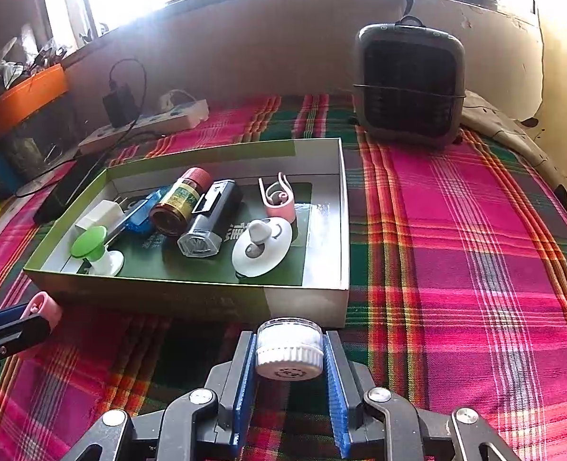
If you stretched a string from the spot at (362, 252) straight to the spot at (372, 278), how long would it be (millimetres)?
22 millimeters
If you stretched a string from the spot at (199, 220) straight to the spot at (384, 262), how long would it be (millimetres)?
123 millimeters
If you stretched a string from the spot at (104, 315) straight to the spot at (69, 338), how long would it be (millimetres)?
35 millimeters
